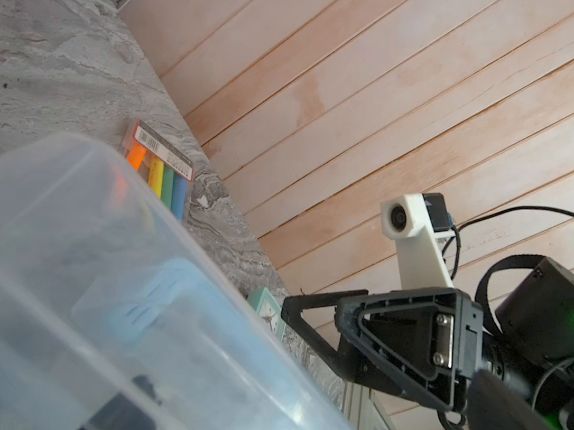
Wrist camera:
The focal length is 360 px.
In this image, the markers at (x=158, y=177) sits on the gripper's left.
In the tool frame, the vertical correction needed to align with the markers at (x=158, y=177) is 9.1 cm down.
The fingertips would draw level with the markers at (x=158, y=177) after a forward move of 32.5 cm.
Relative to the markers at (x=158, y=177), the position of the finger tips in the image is lower.
